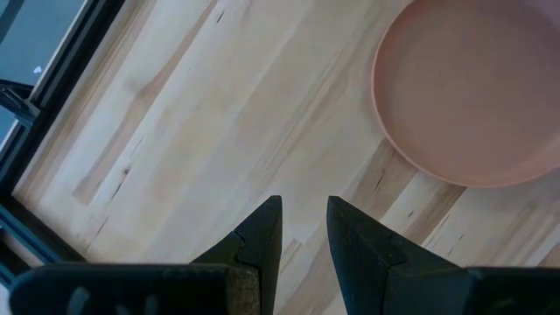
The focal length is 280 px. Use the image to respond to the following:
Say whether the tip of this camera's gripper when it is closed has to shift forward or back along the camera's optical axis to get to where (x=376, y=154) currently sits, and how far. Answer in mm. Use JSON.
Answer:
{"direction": "forward", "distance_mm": 167}

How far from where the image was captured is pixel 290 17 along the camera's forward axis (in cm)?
28.9

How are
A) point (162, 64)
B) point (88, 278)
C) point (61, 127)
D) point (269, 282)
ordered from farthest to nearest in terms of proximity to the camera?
point (61, 127) > point (162, 64) > point (269, 282) > point (88, 278)

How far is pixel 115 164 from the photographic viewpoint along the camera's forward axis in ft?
1.056

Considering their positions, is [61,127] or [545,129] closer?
[545,129]

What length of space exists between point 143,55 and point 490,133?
36.4cm

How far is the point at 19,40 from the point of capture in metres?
0.349

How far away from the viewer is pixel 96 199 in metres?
0.326

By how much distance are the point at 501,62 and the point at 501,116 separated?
0.164 feet

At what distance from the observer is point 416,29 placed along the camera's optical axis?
269 millimetres

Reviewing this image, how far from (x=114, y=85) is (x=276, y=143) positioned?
20.0 cm

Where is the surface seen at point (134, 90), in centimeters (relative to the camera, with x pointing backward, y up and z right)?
(-31.7, 7.8, -16.6)

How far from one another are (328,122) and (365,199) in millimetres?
84

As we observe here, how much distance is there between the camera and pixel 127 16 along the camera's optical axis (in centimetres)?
31.7

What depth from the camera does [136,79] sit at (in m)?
0.317

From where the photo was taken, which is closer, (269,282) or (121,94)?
(269,282)

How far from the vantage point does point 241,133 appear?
29.8 cm

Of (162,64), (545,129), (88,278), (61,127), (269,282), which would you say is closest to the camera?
(88,278)

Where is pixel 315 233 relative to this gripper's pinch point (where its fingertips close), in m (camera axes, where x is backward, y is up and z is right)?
(-0.178, -0.055, 0.024)

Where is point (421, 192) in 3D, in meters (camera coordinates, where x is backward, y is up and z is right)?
(-0.271, -0.031, 0.134)

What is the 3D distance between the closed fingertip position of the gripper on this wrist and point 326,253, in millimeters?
194

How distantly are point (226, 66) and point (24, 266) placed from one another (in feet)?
1.118

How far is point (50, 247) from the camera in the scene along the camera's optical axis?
324mm

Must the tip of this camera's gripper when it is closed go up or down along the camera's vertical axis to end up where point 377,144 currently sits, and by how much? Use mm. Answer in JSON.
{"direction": "up", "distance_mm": 34}

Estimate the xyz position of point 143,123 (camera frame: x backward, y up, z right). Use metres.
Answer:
(-0.316, 0.041, -0.154)

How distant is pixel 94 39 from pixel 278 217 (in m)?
0.350
